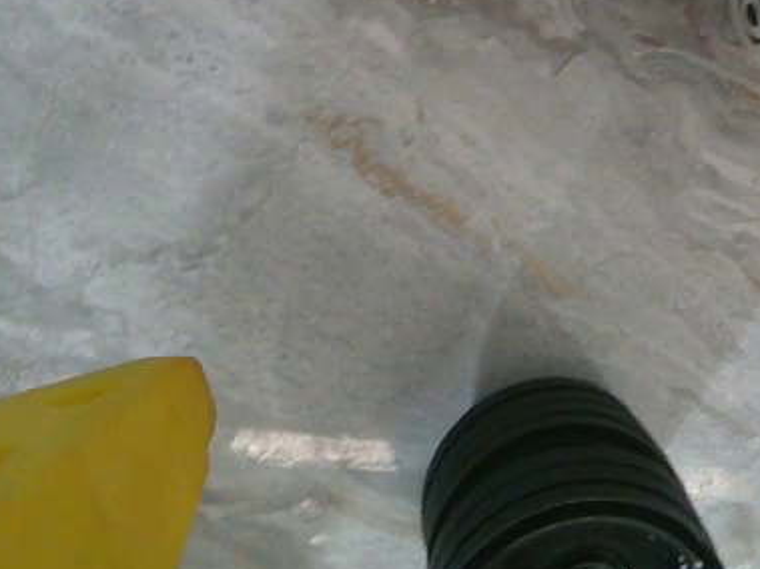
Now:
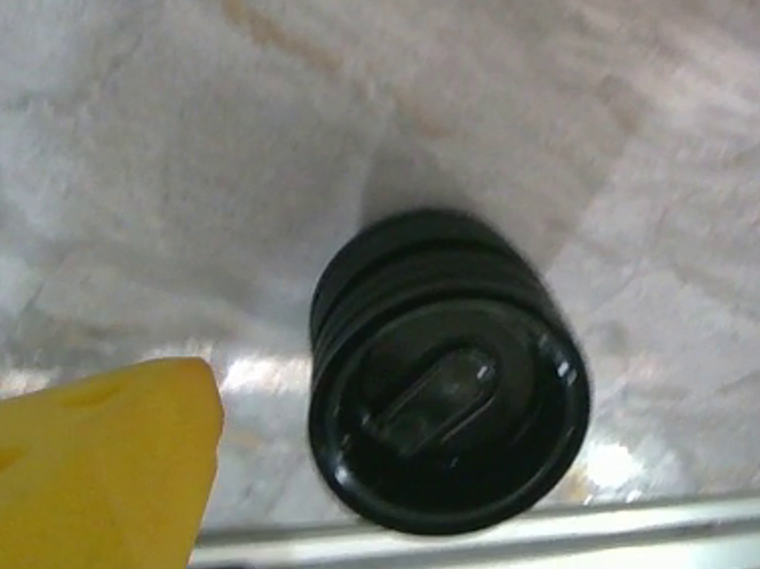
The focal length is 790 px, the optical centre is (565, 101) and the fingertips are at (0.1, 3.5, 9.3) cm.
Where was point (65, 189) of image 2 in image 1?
[186, 344]
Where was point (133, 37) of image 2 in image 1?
[264, 188]
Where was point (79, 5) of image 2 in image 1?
[215, 156]
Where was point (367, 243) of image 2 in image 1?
[489, 417]
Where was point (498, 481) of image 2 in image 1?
out of view
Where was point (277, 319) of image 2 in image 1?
[388, 488]
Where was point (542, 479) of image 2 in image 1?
out of view
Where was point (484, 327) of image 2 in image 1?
[621, 541]
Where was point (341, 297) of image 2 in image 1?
[465, 489]
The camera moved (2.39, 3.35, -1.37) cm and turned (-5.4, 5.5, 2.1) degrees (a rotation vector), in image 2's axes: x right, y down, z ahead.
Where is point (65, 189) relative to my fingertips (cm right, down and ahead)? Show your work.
Match in image 1: (186, 344)
Lens distortion: small
Corrected for the turn = (186, 344) rotated by (5.4, -5.5, -2.1) degrees = (108, 290)
Shift in y = 290 - 189 = 101 px
Pixels from centre = 290 - 101 = 189 px
Depth = (focal length · move down - pixels from centre · move ahead) / shift = (790 · 3.35 - 189 · (-1.37)) / 101 = (2646.5 - (-258.93)) / 101 = 2905.43 / 101 = 28.8 cm
Right of the camera ≈ -18.5 cm
Down from the camera ≈ 3.2 cm
Offset = (right, down, depth) - fingertips = (-18.5, 3.2, 28.8) - (0.1, 3.5, 9.3) = (-18.6, -0.3, 19.5) cm
Between the fingers? no
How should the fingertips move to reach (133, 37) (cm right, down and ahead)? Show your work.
Match in image 1: (264, 188)
Lens distortion: small
Corrected for the turn = (264, 188) rotated by (5.4, -5.5, -2.1) degrees = (178, 128)
Shift in y = 128 - 37 = 91 px
Pixels from centre = 128 - 101 = 27 px
Depth = (focal length · move down - pixels from centre · move ahead) / shift = (790 · 3.35 - 27 · (-1.37)) / 91 = (2646.5 - (-36.99)) / 91 = 2683.49 / 91 = 29.5 cm
Right of the camera ≈ -16.3 cm
Down from the camera ≈ -2.4 cm
Offset = (right, down, depth) - fingertips = (-16.3, -2.4, 29.5) - (0.1, 3.5, 9.3) = (-16.4, -5.9, 20.2) cm
Between the fingers? no
